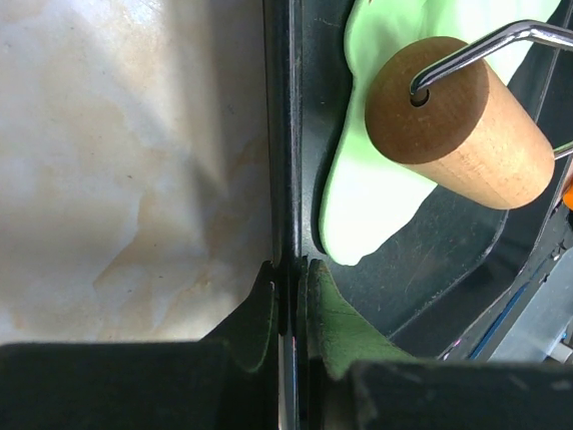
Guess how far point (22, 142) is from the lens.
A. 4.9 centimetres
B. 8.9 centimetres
B

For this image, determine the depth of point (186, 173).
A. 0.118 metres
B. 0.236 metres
A

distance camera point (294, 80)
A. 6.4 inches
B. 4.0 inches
B

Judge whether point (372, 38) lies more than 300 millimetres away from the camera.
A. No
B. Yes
A

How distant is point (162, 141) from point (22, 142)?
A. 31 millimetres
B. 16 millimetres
A

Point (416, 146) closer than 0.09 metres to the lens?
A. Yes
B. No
B

